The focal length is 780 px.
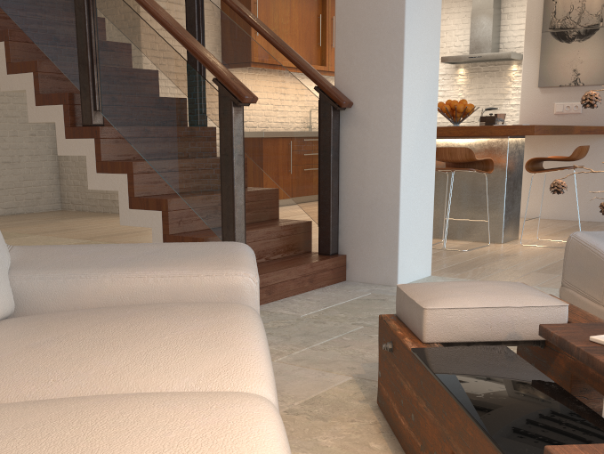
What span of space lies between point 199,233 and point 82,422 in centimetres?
309

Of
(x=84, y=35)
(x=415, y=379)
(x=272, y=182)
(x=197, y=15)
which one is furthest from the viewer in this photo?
(x=272, y=182)

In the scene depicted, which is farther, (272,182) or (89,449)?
(272,182)

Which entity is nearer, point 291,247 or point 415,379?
point 415,379

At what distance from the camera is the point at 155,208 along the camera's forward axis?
4183 mm

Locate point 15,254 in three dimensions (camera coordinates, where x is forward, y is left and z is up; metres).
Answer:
(2.34, 0.87, -0.08)

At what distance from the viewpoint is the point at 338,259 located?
4632mm

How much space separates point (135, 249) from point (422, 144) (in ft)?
8.59

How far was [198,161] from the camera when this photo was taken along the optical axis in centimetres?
404

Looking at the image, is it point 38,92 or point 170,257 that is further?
point 38,92

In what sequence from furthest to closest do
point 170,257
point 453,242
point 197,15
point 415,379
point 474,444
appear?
point 453,242 → point 197,15 → point 170,257 → point 415,379 → point 474,444

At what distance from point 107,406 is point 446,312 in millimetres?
1125

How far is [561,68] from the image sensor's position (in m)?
8.02

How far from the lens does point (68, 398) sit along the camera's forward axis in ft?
4.35

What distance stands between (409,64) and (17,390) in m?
3.44

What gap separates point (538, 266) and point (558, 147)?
3239 millimetres

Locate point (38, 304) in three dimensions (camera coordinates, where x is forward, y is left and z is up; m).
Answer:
(2.13, 0.74, -0.22)

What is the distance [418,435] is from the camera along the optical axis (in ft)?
6.40

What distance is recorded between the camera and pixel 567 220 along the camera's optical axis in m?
8.08

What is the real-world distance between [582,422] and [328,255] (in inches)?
127

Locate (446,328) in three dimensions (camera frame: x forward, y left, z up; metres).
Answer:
(2.10, -0.39, -0.28)

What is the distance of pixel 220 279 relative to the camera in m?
2.19

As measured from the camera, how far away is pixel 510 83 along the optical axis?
11.1 m
